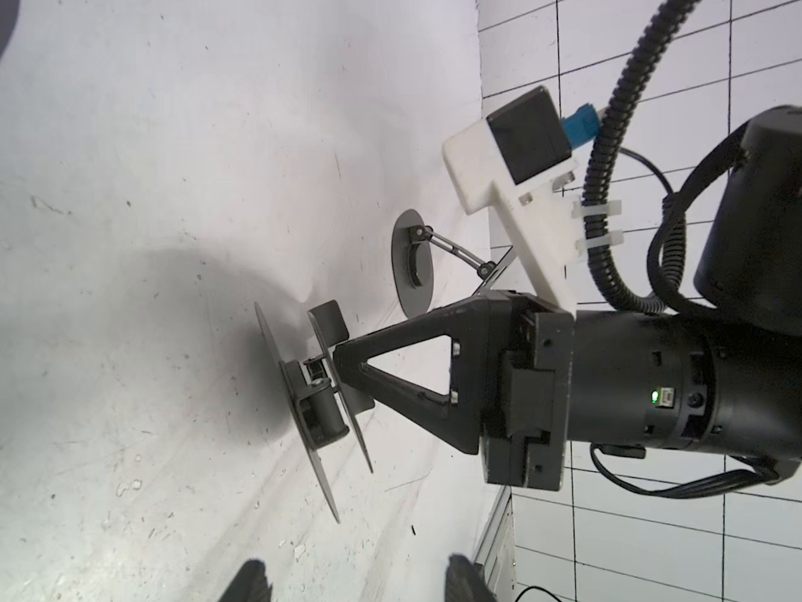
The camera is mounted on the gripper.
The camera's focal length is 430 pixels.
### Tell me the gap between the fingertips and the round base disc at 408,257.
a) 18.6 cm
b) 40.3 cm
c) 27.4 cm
c

